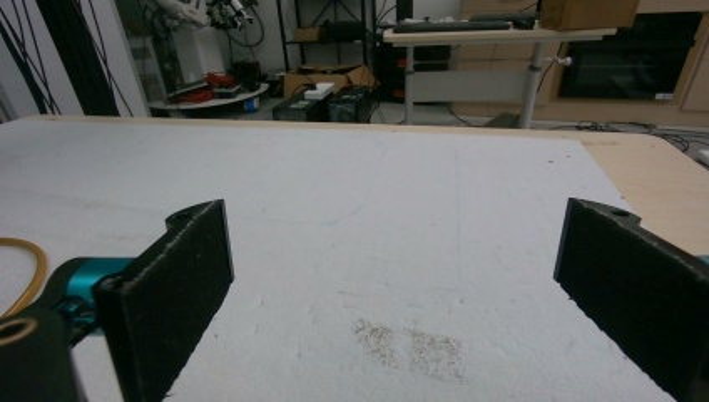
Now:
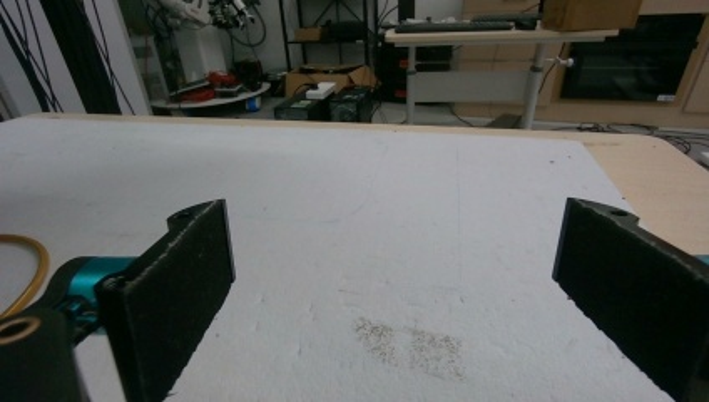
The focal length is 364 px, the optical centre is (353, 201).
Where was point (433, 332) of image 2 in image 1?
[433, 334]
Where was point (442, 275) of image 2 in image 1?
[441, 276]
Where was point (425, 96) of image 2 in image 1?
[423, 96]
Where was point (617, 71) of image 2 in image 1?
[615, 69]
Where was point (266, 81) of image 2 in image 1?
[264, 81]
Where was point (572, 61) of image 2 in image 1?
[570, 59]
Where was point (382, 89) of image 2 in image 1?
[380, 89]
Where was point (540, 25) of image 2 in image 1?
[538, 25]
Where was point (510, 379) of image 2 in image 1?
[511, 380]
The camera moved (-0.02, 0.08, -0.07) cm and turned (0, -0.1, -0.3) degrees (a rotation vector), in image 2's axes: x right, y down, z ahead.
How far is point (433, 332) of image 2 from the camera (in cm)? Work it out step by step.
Same point in image 1: (433, 334)
Lens distortion: small
Corrected for the turn = (433, 334) rotated by (0, 0.1, 0.3) degrees = (433, 334)
Disparity in y = 334 − 332 = 2 px, too small to triangulate
Estimated depth ≈ 18.6 cm
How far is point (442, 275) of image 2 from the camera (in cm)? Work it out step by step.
Same point in image 1: (441, 276)
Lens distortion: small
Corrected for the turn = (441, 276) rotated by (0, 0.1, 0.3) degrees = (441, 276)
Disparity in x = 441 − 442 = -1 px, too small to triangulate
Estimated depth ≈ 22.4 cm
